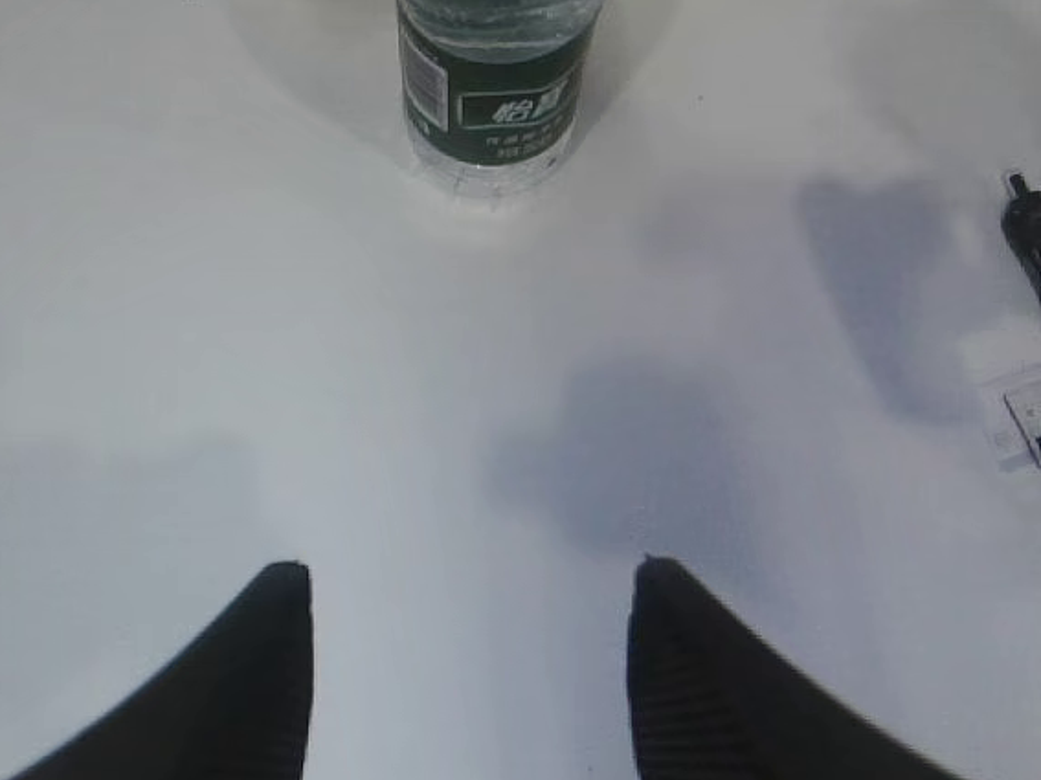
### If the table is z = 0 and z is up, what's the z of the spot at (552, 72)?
It's 71mm up.

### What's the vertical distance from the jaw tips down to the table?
The tips are 169mm up.

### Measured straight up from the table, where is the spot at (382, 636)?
Its height is 0mm.

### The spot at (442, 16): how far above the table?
Its height is 92mm.

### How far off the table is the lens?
It's 293mm up.

